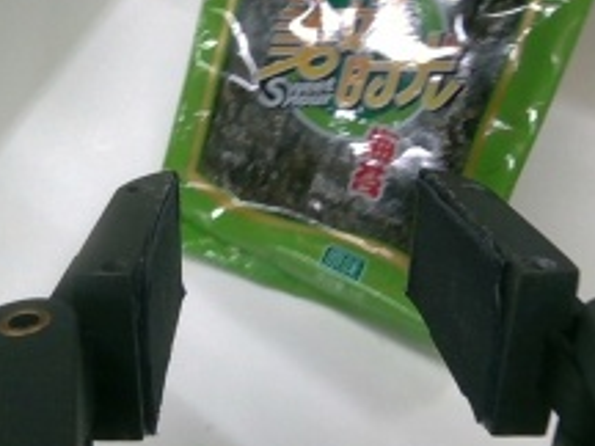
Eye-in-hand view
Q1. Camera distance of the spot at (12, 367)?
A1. Somewhere near 6.0 cm.

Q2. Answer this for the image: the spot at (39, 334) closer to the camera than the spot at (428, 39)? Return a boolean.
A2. true

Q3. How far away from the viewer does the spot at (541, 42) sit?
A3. 15.1 cm from the camera.

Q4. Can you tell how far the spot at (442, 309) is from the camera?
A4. About 9.6 cm from the camera.

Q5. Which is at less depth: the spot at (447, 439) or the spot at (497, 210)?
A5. It looks like the spot at (497, 210) is nearer.

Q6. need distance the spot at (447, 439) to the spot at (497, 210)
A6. Straight line: 10.7 cm.

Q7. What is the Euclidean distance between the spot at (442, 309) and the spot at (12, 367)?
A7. About 6.3 cm apart.

